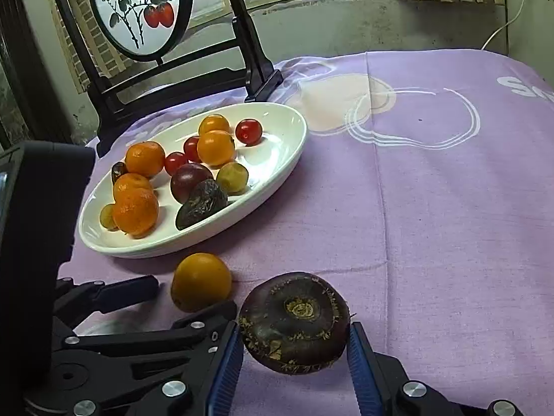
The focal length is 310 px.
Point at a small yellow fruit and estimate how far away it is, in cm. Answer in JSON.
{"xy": [203, 278], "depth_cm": 18.8}
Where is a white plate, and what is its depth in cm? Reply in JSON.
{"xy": [269, 162], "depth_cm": 29.4}
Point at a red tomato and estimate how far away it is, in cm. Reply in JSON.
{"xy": [247, 130], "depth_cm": 31.6}
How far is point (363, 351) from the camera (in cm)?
9.8
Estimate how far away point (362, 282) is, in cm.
18.4
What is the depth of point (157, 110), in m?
0.500
